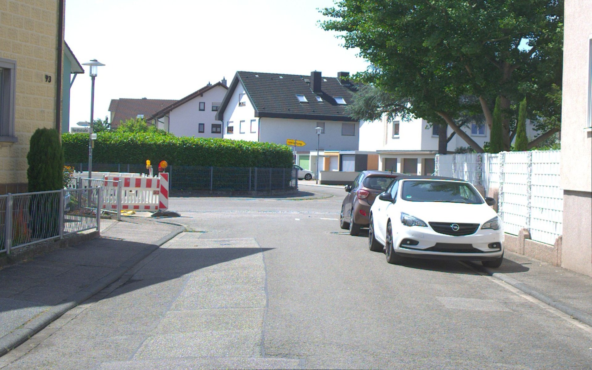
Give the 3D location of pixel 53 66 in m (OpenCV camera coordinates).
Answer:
(-4.64, -2.20, 20.39)

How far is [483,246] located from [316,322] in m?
6.73

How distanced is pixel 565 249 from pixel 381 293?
5.59 meters

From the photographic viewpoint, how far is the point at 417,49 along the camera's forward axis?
88.1 feet

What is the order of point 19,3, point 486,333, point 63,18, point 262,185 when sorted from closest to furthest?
point 486,333, point 19,3, point 63,18, point 262,185

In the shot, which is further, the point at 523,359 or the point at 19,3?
the point at 19,3

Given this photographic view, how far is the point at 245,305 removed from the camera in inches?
445

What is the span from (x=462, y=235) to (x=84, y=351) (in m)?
8.74

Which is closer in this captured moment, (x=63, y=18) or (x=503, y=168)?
(x=63, y=18)

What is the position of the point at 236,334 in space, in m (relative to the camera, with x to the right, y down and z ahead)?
(-0.52, 1.37, 9.50)

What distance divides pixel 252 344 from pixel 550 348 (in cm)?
267

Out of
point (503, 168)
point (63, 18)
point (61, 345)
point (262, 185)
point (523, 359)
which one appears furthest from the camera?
point (262, 185)

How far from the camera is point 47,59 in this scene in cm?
2012

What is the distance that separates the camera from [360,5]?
29337 mm

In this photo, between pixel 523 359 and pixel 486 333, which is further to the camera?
pixel 486 333

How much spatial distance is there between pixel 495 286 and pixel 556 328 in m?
4.08

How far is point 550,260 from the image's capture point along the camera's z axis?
59.7 feet

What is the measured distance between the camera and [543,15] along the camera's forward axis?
26.5m

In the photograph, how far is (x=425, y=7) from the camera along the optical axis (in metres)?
26.2

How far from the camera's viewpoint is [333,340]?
29.8 ft

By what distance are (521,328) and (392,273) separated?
4961mm

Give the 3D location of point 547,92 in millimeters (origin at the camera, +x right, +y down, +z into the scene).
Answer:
(6033, -2106, 25109)

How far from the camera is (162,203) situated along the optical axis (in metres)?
30.2
